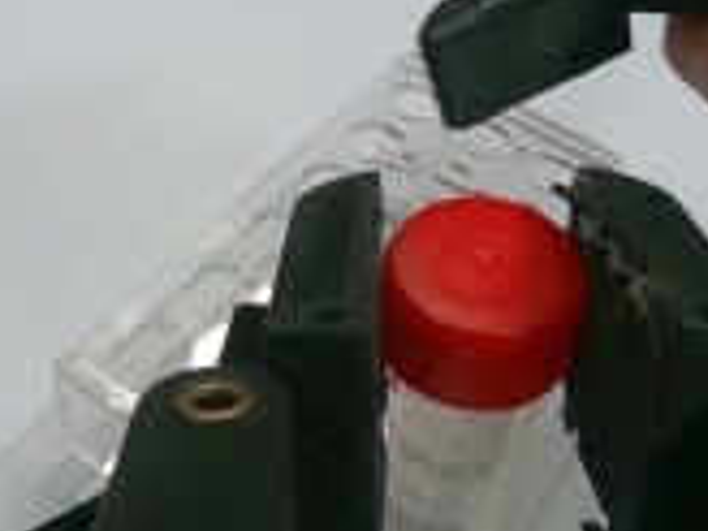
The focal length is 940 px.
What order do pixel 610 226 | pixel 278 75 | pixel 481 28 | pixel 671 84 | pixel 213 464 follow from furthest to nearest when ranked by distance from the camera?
pixel 671 84, pixel 278 75, pixel 481 28, pixel 610 226, pixel 213 464

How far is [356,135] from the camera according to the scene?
27.8 centimetres

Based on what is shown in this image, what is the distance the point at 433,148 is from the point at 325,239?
20.0 centimetres

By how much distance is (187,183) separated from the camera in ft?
1.153

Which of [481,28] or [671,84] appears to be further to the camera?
[671,84]

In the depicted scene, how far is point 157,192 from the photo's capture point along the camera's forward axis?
34.6 centimetres

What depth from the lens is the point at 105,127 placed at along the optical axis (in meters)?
0.365

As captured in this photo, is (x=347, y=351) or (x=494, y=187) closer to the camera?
(x=347, y=351)

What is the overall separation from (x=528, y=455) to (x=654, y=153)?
6.46 inches

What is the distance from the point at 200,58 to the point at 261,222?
17.0 centimetres

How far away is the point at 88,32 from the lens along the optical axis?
0.400 metres

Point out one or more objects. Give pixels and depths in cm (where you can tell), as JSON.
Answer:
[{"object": "red cap", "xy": [477, 300], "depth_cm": 8.3}, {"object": "clear rack", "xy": [187, 330]}]

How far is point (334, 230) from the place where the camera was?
0.272 ft

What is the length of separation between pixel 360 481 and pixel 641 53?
0.407m

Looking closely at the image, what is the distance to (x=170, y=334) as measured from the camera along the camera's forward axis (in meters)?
0.226

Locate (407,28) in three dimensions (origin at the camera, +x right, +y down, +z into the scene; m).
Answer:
(0.025, -0.111, 0.432)

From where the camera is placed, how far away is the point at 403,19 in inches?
17.19

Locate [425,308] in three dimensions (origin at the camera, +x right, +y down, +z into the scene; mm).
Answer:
(6, 4, 82)
